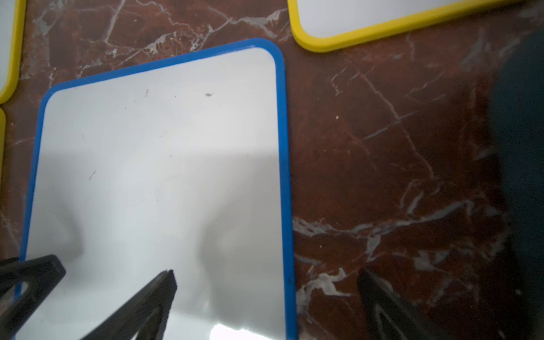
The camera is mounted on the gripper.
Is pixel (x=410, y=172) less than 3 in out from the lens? No
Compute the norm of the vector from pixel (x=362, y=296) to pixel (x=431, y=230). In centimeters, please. Estimated: 5 cm.
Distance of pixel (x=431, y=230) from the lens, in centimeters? The camera is 9 cm from pixel (x=431, y=230).
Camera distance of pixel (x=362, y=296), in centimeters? Looks like 9 cm.
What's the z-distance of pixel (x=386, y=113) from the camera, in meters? Looks like 0.10 m.
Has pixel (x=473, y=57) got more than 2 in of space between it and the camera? Yes
